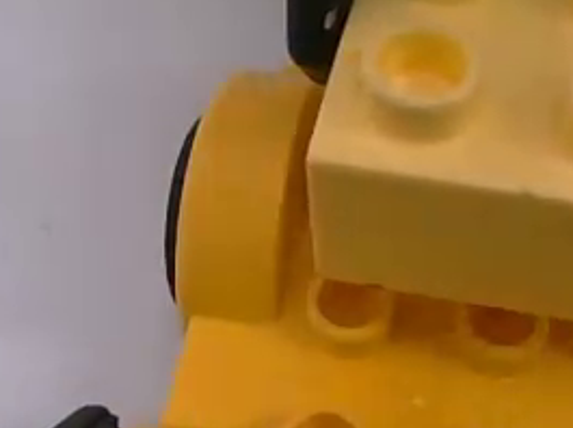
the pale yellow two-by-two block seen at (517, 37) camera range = 2.9in
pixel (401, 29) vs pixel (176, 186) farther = Pixel (176, 186)
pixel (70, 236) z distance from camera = 4.9in
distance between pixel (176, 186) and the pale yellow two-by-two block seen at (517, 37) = 1.7in
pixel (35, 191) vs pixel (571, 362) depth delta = 1.8in
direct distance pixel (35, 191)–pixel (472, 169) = 3.2in
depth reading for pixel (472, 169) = 2.6in
